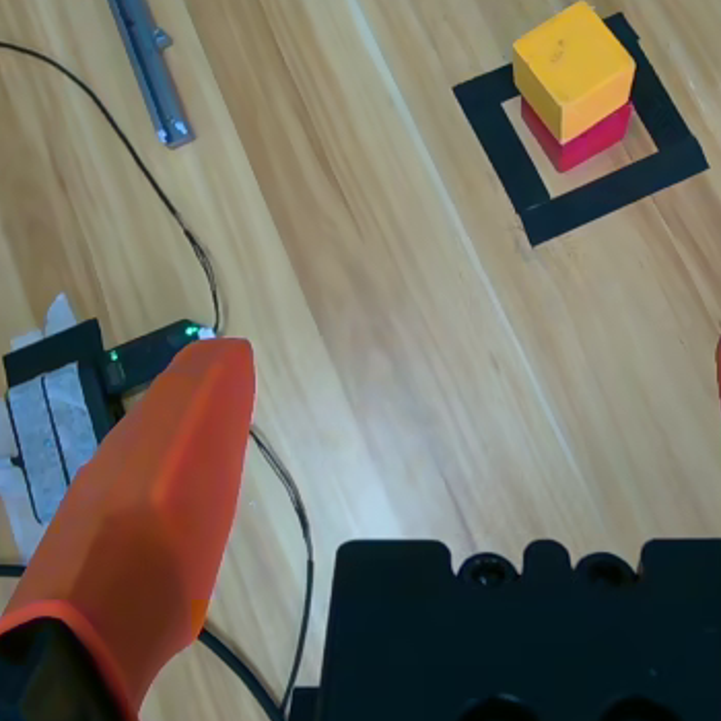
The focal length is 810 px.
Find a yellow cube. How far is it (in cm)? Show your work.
Pixel: (571, 66)
Edges: (542, 26), (604, 115)
Apparent size = √((604 − 542)² + (115 − 26)²) = 108 px
Actual size ≈ 5.0 cm
Depth = focal length × actual size ÷ apparent size = 810 × 5.0 ÷ 108 = 37.5 cm
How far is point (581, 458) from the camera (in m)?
0.397
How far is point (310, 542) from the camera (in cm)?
39.9
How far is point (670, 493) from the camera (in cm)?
39.0
